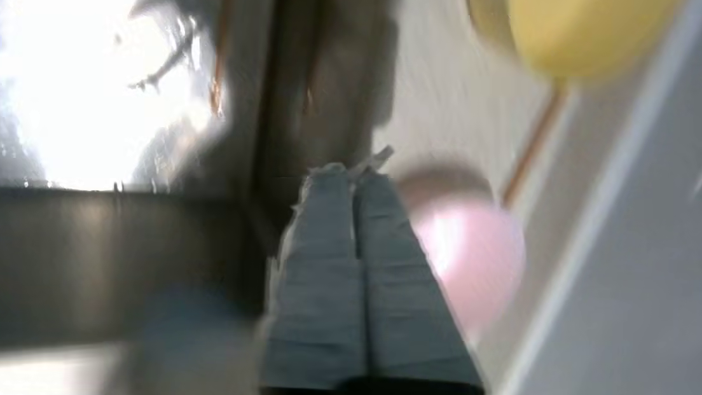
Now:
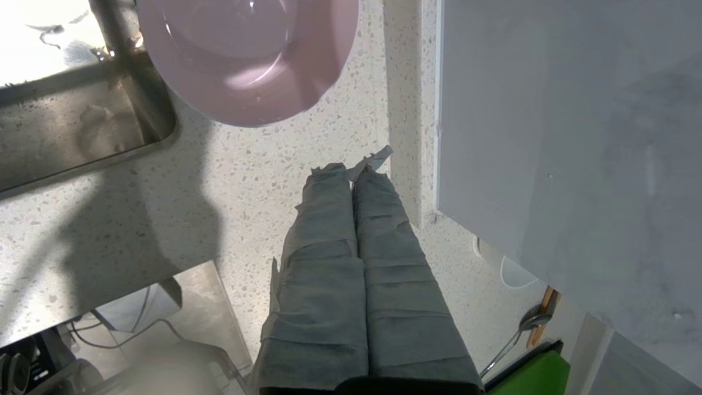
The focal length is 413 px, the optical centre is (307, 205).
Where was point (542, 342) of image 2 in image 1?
out of view
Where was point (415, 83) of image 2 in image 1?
[523, 332]
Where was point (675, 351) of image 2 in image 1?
out of view
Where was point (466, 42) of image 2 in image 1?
[584, 328]
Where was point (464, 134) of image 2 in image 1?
[555, 393]
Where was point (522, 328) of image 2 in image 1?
out of view
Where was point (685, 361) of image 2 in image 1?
out of view
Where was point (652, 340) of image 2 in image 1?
out of view
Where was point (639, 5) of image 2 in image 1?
out of view
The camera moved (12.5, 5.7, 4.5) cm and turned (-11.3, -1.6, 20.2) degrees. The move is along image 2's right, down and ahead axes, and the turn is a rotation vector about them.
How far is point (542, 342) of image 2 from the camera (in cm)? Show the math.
Same point in image 1: out of view, so can't triangulate
Estimated depth ≈ 67.0 cm
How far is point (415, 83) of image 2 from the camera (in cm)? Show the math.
Same point in image 1: (523, 332)
Lens distortion: small
Corrected for the turn = (523, 332) rotated by (11.3, 1.6, -20.2) degrees = (549, 167)
Disparity in x = 549 − 415 = 134 px
Pixels from centre = 549 − 307 = 242 px
Depth = (focal length × move right − pixels from centre × move ahead) ÷ disparity = (413 × 12.5 − 242 × 4.5) ÷ 134 = (5162.5 − 1089) ÷ 134 = 4073.5 ÷ 134 = 30.4 cm
